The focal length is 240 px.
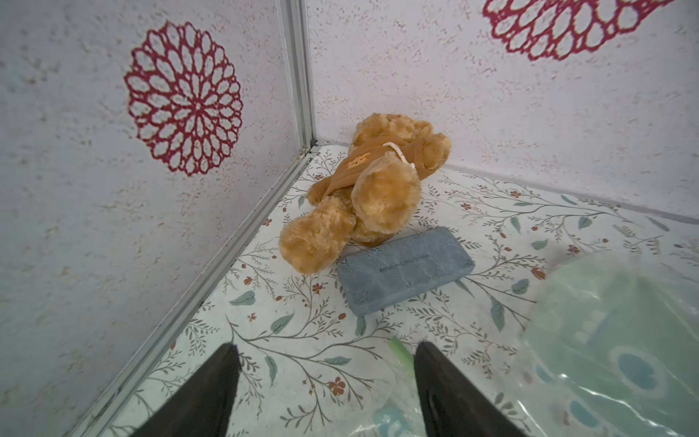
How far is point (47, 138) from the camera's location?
0.212m

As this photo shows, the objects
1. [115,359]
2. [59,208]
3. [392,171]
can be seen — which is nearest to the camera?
[392,171]

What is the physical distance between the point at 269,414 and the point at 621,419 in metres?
0.327

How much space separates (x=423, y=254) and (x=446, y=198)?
15.5 centimetres

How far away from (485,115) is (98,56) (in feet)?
1.707

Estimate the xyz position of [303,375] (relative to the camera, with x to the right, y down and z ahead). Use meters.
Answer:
(-0.031, 0.159, 0.260)

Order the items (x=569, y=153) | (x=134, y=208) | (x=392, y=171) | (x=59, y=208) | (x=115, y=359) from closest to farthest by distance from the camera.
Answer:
1. (x=392, y=171)
2. (x=59, y=208)
3. (x=134, y=208)
4. (x=115, y=359)
5. (x=569, y=153)

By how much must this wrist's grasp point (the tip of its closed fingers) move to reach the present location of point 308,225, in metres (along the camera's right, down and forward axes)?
(-0.028, -0.040, 0.183)

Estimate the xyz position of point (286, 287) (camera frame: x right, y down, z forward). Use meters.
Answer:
(-0.063, 0.089, 0.330)

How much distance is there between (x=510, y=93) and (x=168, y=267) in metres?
0.577

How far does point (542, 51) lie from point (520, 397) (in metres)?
0.411

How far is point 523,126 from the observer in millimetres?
408

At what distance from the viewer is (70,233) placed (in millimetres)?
244

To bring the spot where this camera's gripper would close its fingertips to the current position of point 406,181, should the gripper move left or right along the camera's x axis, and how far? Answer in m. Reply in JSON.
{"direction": "right", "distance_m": 0.060}

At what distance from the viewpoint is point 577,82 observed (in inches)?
13.63

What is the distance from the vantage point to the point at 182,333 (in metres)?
0.299

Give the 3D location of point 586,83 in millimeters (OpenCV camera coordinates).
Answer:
(358, -175, 343)

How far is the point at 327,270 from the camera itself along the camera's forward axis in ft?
1.124

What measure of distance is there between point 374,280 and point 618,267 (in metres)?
0.321

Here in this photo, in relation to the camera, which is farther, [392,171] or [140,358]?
[140,358]

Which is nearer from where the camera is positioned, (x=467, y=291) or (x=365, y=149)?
(x=467, y=291)

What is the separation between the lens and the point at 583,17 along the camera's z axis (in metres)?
0.306

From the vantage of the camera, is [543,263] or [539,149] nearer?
[543,263]

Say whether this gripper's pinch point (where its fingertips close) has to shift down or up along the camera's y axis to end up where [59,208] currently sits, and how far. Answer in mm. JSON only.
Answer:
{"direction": "up", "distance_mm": 58}

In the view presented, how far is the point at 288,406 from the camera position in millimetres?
243

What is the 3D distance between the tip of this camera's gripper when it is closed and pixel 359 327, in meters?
0.210

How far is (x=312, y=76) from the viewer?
1.679ft
